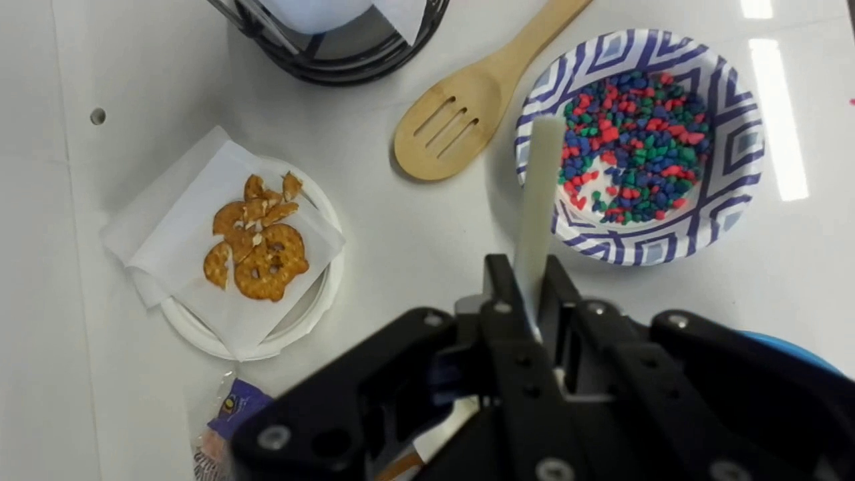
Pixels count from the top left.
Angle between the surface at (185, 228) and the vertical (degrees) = 64
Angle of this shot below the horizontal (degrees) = 80
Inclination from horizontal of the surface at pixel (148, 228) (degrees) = 13
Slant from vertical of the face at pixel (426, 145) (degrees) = 81
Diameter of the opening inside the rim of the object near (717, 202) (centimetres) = 13.5
